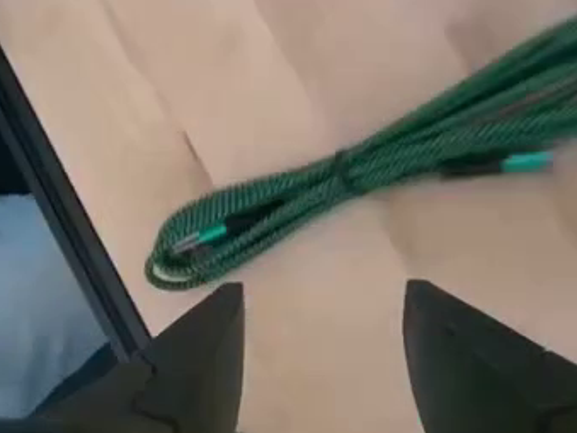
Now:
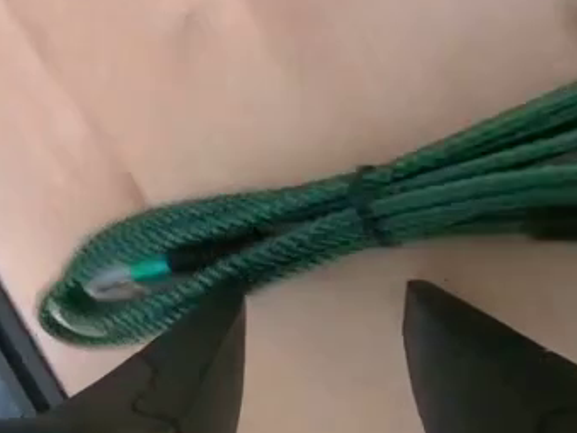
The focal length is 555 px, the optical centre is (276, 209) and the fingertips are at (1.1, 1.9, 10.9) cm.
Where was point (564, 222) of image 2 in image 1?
[456, 167]
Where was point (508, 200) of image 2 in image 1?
[426, 159]
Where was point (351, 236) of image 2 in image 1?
[337, 192]
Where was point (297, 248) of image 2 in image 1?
[305, 206]
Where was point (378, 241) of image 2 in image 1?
[353, 192]
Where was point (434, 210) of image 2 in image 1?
[384, 171]
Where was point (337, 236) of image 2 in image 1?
[329, 194]
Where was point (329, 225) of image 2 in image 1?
[324, 189]
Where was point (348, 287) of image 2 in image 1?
[337, 229]
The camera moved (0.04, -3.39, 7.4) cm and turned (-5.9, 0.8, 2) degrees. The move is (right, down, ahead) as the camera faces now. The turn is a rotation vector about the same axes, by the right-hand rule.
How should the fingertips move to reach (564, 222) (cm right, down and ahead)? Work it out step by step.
Match in image 1: (456, 167)
Lens distortion: small
Corrected for the turn = (456, 167) rotated by (5.9, -0.8, -2) degrees = (447, 103)
Shift in y = 103 - 222 = -119 px
Pixels from centre = 103 - 209 = -106 px
Depth = (focal length * move down - pixels from centre * move ahead) / shift = (555 * (-3.39) - (-106) * 7.4) / (-119) = (-1881.45 - (-784.4)) / (-119) = -1097.05 / (-119) = 9.2 cm
Right of the camera = (x - centre x) * depth / focal length = (564 - 276) * 9.2 / 555 = 4.8 cm
Down from the camera = (y - centre y) * depth / focal length = (222 - 209) * 9.2 / 555 = 0.2 cm
Offset = (right, down, depth) - fingertips = (4.8, 0.2, 9.2) - (1.1, 1.9, 10.9) = (3.7, -1.7, -1.7) cm
Is that point where the fingertips would close? no
